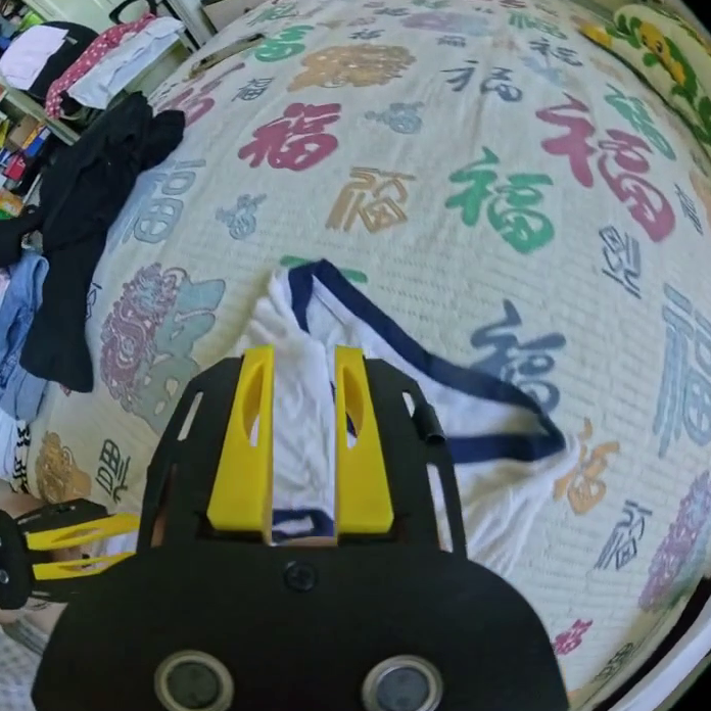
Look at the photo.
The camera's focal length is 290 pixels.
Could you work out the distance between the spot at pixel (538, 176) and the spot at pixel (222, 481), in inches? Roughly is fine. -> 13 inches.
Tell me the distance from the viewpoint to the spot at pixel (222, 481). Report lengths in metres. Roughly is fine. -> 0.06 metres.
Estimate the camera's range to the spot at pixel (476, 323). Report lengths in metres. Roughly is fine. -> 0.20 metres.
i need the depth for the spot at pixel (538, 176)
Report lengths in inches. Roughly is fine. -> 9 inches.
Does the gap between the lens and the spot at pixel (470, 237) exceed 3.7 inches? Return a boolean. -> True
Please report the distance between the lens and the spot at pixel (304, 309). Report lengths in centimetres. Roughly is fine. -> 22 centimetres.
